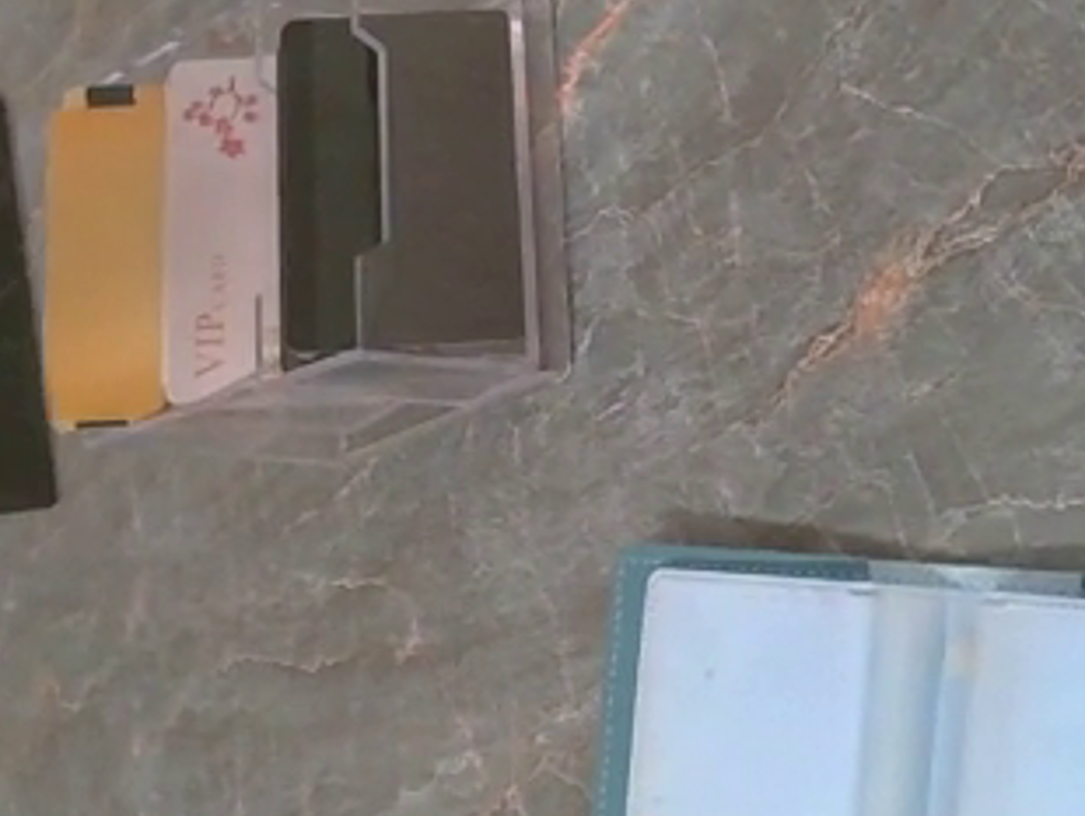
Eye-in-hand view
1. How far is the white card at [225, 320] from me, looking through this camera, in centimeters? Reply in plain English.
The white card at [225, 320] lies at roughly 33.0 cm from the camera.
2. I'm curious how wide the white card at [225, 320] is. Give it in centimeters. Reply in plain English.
The estimated width of the white card at [225, 320] is 2.7 cm.
